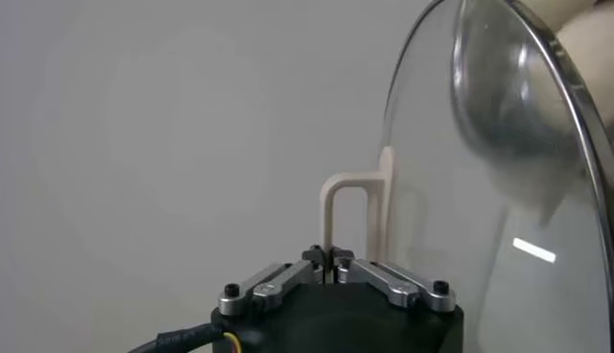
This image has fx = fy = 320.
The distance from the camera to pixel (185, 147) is 60.1 centimetres.
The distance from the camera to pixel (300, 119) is 56.6 centimetres.
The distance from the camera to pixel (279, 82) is 55.4 centimetres.
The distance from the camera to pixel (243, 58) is 55.1 centimetres.
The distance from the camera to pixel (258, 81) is 55.7 centimetres.
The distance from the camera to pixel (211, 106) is 57.8 centimetres.
